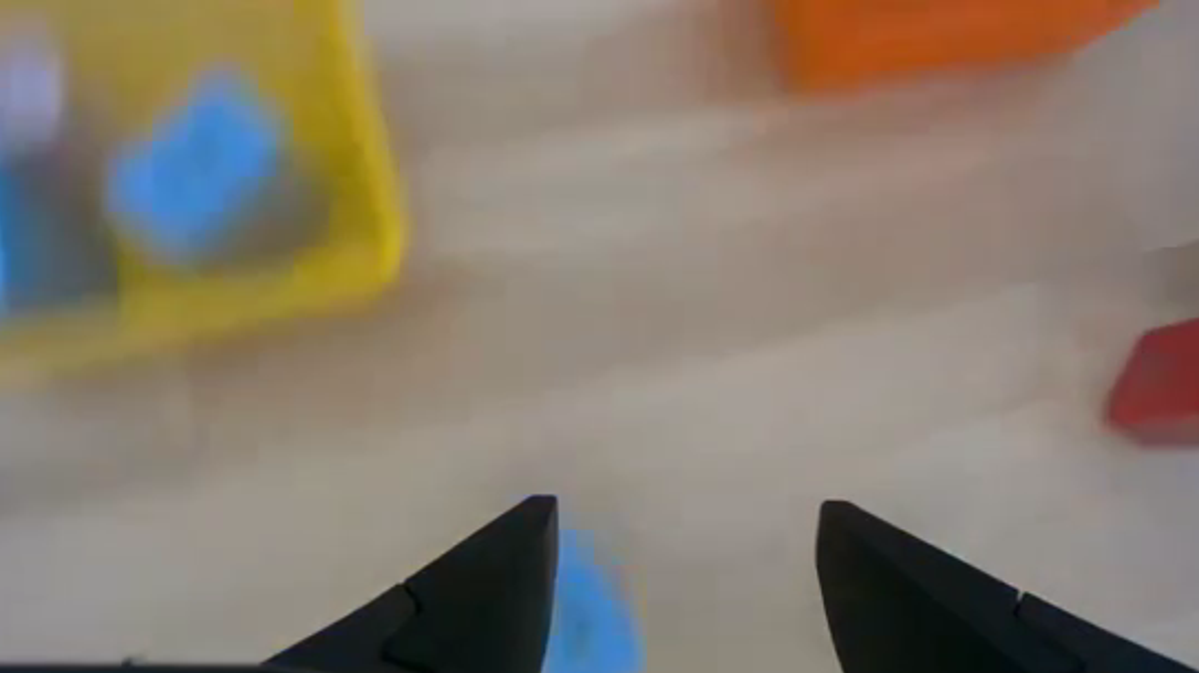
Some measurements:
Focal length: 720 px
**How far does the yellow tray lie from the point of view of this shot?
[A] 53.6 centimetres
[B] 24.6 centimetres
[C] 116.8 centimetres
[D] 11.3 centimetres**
[B]

